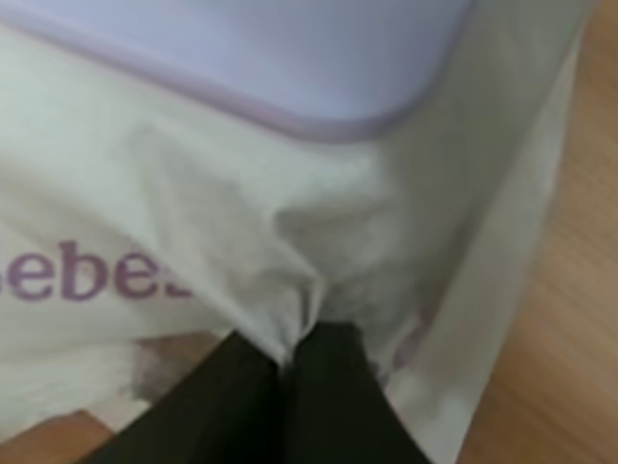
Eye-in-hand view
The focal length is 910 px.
**Is it the spot at (264, 213) or the spot at (350, 444) that's farther from the camera?
(A) the spot at (264, 213)
(B) the spot at (350, 444)**
A

**From where this photo was taken, how far away is the spot at (453, 187)?
(A) 62 mm
(B) 30 mm
(C) 125 mm
(D) 15 mm**
C

**Depth to the spot at (413, 294), please.
(A) 49 mm
(B) 127 mm
(C) 79 mm
(D) 206 mm**
B

**How much distance separates the camera from the spot at (521, 64)?
(A) 137 mm
(B) 281 mm**
A

**How far does the camera sit from the spot at (171, 285)?
(A) 116 mm
(B) 229 mm**
A

